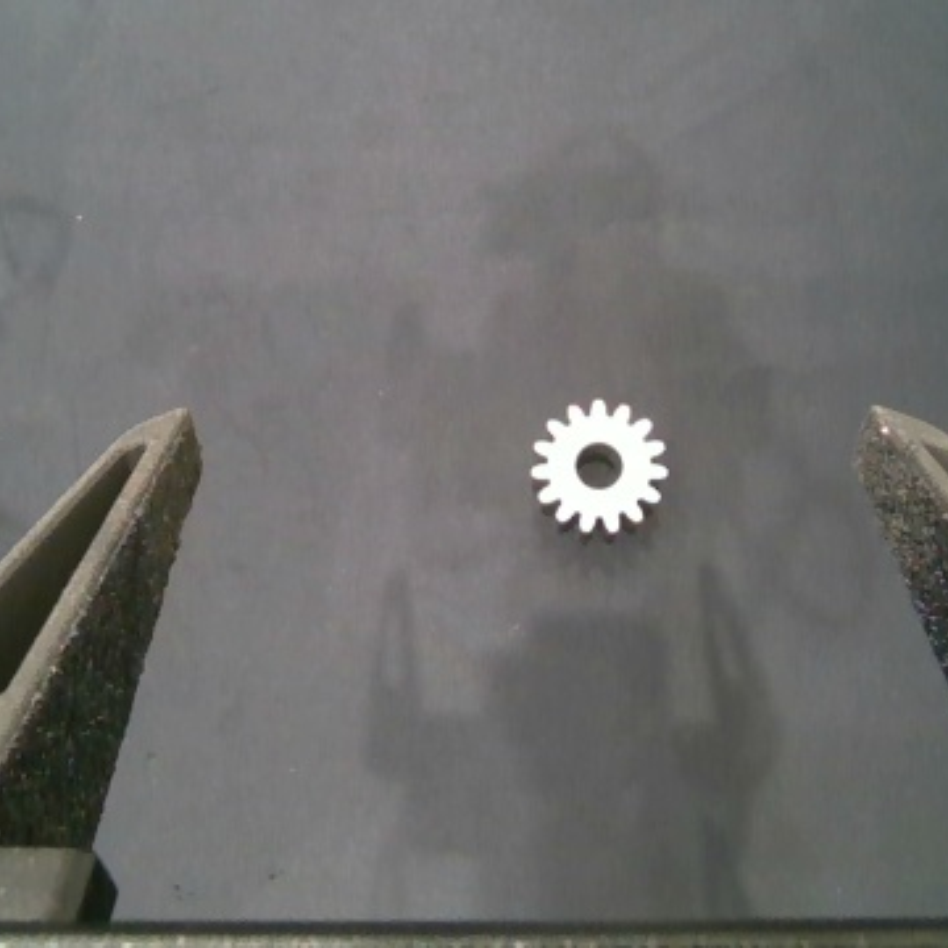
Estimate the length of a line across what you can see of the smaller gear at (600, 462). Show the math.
Physical size ~ 3.9 cm
Edges: (586, 533), (610, 412)
Size in the image = sqrt((610 - 586)**2 + (533 - 412)**2) = 123 px
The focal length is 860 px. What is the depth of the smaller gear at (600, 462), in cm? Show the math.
Distance = focal length * physical size / size in the image = 860 * 3.9 / 123 = 27.3 cm
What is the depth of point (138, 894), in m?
0.28
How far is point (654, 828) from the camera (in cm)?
27.2
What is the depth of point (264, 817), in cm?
28.5
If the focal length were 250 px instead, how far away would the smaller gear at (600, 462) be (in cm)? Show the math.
Distance = focal length * physical size / size in the image = 250 * 3.9 / 123 = 7.9 cm
